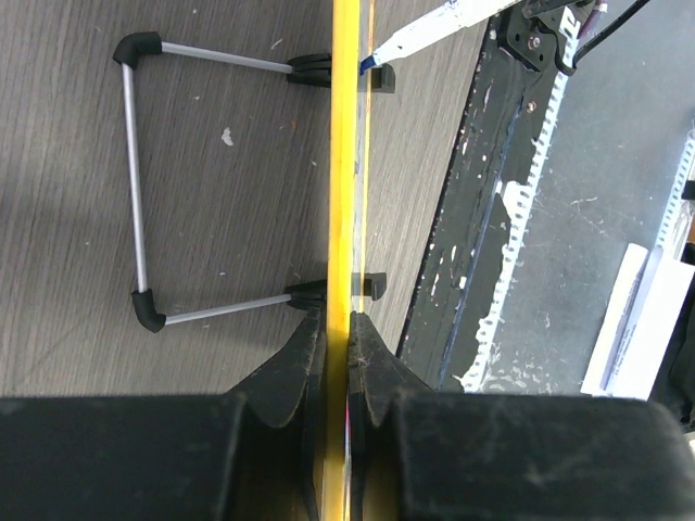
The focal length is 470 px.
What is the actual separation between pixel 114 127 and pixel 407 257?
235 mm

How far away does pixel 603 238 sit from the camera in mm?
583

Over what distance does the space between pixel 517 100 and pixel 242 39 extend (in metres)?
0.269

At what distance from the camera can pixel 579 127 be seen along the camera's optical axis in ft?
1.641

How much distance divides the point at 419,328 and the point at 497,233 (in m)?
0.123

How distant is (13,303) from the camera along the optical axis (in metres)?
0.229

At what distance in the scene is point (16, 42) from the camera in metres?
0.210

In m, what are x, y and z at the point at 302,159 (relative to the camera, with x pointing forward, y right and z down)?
(0.310, -0.030, -0.067)

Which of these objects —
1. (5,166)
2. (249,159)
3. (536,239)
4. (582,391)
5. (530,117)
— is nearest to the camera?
(5,166)

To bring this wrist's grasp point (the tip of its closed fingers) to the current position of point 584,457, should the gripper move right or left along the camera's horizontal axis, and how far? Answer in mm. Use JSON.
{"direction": "right", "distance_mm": 20}

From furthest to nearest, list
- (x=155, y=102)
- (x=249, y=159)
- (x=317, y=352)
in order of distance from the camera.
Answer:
(x=249, y=159), (x=155, y=102), (x=317, y=352)

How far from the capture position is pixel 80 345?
25.1 cm

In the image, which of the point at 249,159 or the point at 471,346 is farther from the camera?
the point at 471,346

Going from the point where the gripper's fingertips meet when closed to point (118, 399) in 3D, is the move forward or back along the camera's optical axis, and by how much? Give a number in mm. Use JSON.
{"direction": "back", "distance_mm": 115}

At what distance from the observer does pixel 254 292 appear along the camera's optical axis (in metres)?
0.309

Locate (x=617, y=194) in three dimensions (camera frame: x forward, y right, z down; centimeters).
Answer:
(58.3, 33.5, -8.2)

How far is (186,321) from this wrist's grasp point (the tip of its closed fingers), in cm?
16.6

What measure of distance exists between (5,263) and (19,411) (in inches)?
9.32

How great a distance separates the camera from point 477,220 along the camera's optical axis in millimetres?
431

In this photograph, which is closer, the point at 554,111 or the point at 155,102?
the point at 155,102

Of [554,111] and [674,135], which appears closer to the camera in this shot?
[554,111]

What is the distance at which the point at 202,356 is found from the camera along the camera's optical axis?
0.296m

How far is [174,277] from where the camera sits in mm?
275

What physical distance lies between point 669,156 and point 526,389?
1.297 ft

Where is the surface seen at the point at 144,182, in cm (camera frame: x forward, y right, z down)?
(25.5, -11.1, -4.2)

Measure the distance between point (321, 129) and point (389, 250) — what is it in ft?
0.365

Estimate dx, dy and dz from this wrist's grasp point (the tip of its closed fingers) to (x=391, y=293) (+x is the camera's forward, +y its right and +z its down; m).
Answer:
(0.236, 0.040, 0.008)
